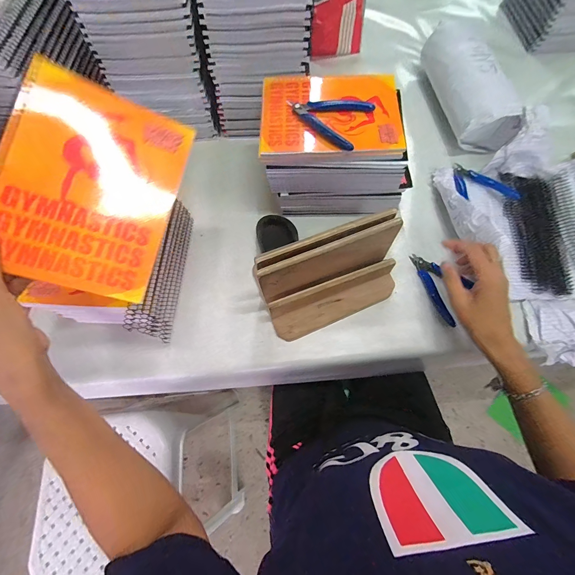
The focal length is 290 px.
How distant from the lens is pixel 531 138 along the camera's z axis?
457 mm

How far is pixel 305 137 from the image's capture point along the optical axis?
0.404 metres

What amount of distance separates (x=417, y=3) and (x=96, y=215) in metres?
1.000

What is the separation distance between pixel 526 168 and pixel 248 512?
3.984 ft

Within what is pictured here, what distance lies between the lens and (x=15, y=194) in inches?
10.49

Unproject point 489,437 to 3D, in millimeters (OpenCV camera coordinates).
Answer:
(715, 531, 1032)

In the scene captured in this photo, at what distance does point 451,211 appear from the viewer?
18.70 inches

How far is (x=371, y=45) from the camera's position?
2.173 ft

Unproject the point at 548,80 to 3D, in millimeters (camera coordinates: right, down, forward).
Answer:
(542, -429, 605)

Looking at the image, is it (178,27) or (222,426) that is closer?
(178,27)

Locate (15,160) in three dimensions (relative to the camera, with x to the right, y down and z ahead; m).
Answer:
(-0.248, -0.116, 0.266)

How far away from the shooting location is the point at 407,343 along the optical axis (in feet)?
1.393

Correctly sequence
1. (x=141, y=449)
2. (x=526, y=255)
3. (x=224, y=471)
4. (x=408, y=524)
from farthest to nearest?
1. (x=224, y=471)
2. (x=141, y=449)
3. (x=526, y=255)
4. (x=408, y=524)

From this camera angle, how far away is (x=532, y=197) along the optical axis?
496 millimetres

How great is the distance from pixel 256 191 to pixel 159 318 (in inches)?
10.82

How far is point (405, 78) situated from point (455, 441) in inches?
46.70

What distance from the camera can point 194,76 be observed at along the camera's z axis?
0.467 metres

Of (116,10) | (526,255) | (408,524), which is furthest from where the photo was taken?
(526,255)

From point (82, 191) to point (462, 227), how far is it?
0.495 m

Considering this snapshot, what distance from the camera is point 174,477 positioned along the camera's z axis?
1.974 feet

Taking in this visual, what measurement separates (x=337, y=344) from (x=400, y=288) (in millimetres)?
136

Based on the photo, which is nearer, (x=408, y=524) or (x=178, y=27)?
(x=408, y=524)

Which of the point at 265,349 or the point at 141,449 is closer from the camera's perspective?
the point at 265,349
